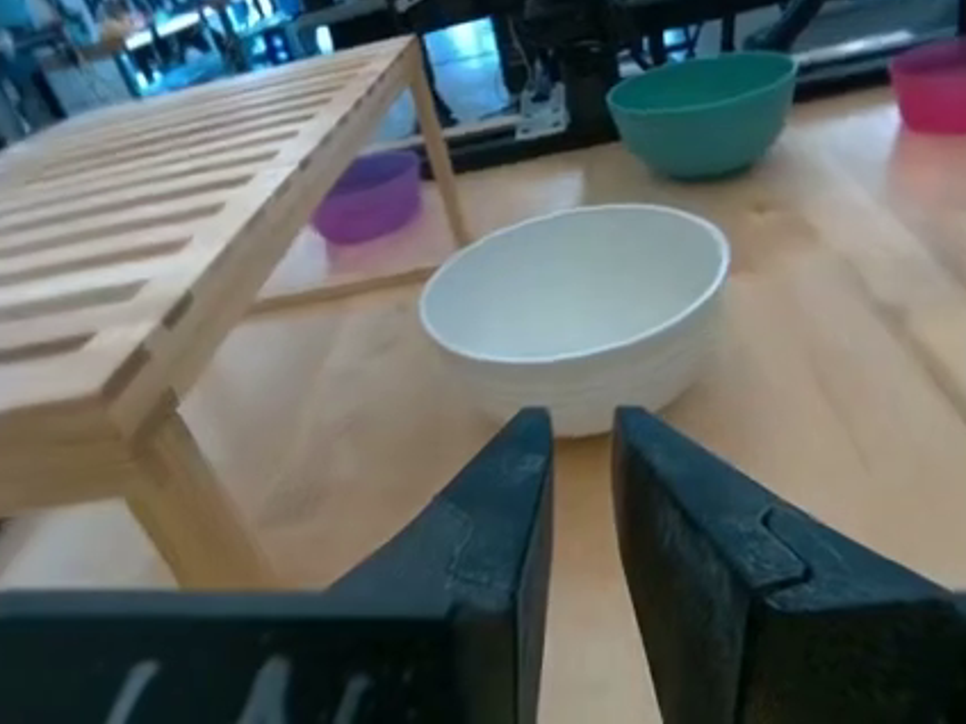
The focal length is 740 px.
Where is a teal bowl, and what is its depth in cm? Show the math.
Position in the image: (702, 110)
Edge pixels: (619, 132), (792, 103)
Size in the image = sqrt((792 - 619)**2 + (132 - 103)**2) = 175 px
Real size ~ 13.2 cm
Depth = focal length * real size / size in the image = 740 * 13.2 / 175 = 55.8 cm
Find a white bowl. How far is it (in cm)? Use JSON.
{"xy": [570, 306], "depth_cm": 40.6}
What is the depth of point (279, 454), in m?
0.405
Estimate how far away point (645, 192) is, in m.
0.598
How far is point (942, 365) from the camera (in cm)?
34.2
